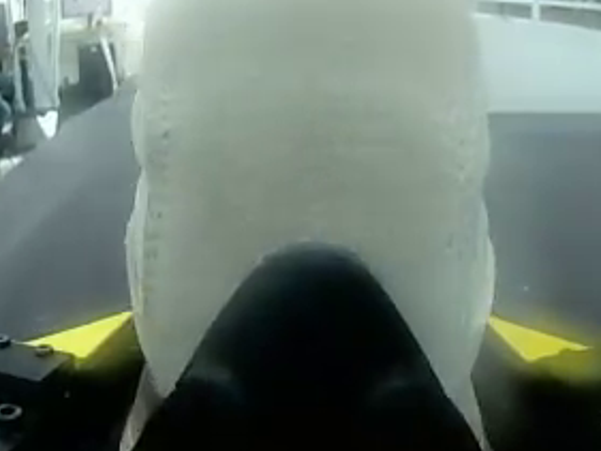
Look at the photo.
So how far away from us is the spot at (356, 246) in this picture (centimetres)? ~7.4 centimetres
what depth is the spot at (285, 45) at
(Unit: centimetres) ~6.8 centimetres
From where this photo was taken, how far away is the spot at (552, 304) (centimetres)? ~15.2 centimetres
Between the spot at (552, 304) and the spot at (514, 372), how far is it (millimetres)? ~89 millimetres
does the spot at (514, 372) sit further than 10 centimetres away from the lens nope
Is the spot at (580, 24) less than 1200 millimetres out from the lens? nope
